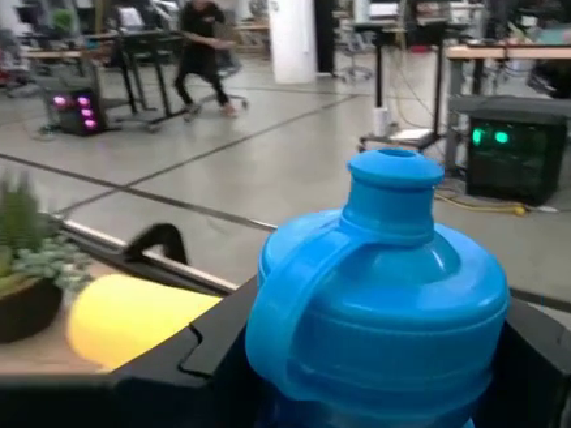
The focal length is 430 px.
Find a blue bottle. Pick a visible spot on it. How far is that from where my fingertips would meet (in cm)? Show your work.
Where the fingertips would meet: at (360, 292), depth: about 10.9 cm
Blue bottle: at (376, 321), depth: about 6.5 cm
Ahead = object depth - fingertip depth = 6.5 - 10.9 = -4.4 cm
Right of the fingertips: about -0.2 cm
Down from the fingertips: about -0.3 cm
Total distance = sqrt(ahead^2 + right^2 + down^2) = sqrt((-4.4)^2 + (-0.2)^2 + (-0.3)^2) = 4.4 cm
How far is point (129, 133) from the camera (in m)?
4.38
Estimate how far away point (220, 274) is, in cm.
199.6
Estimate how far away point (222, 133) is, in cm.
413.8
